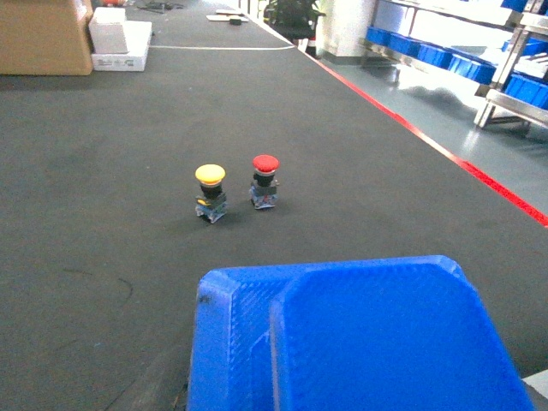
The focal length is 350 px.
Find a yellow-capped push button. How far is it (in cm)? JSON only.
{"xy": [210, 175], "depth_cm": 46.8}
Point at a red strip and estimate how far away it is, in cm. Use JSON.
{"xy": [490, 181], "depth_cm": 68.6}
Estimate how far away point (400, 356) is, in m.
0.079
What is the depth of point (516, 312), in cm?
42.9
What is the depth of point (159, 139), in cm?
71.1
